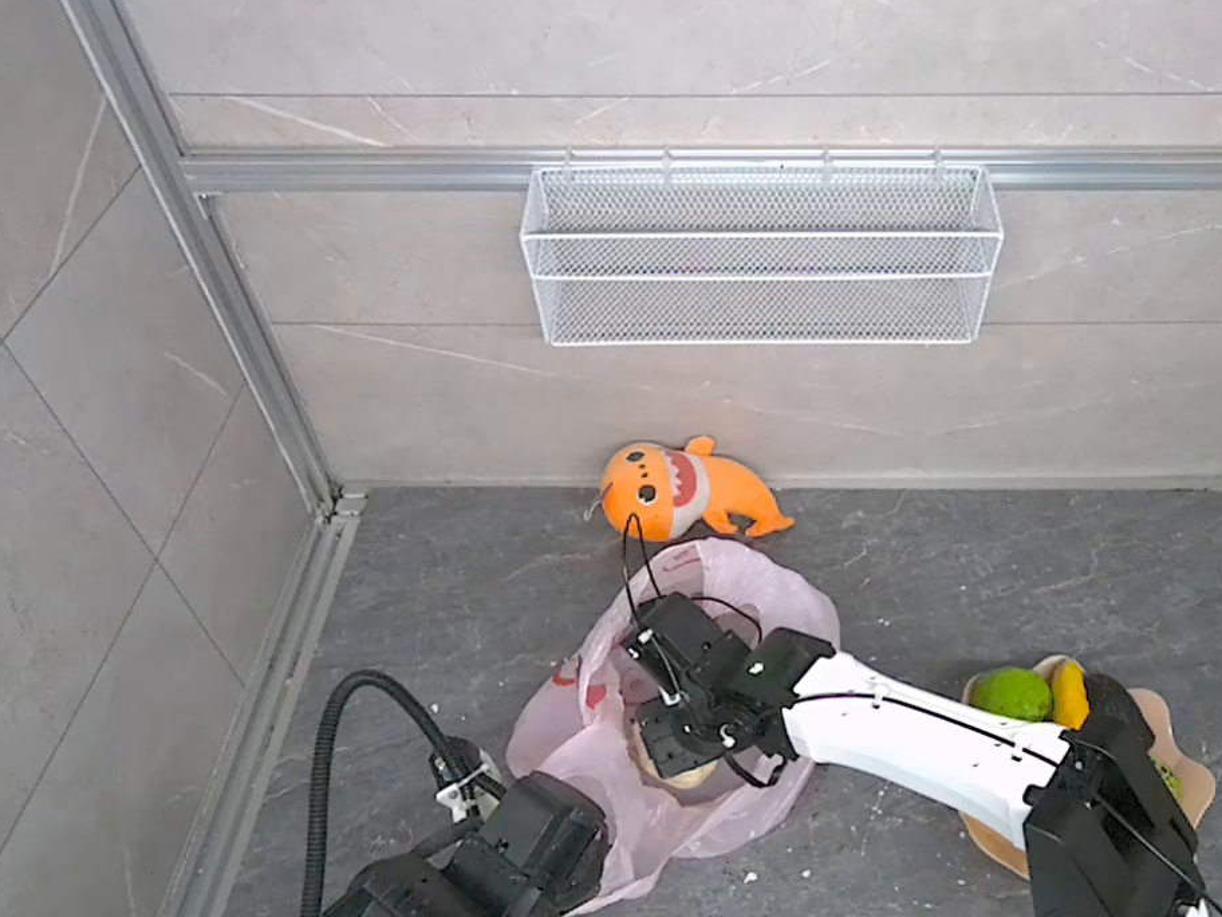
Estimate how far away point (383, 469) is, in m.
1.25
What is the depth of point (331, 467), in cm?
125.0
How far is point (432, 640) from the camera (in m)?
1.09
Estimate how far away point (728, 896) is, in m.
0.90
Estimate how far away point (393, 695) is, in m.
0.65
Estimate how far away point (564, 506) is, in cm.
121.1
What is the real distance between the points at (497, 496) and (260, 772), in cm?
42.0
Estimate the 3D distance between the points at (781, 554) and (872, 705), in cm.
56.1
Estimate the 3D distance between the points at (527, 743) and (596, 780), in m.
0.14
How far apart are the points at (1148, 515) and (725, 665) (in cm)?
72.9
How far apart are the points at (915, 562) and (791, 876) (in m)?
0.42
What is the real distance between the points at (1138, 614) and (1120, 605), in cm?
2.1
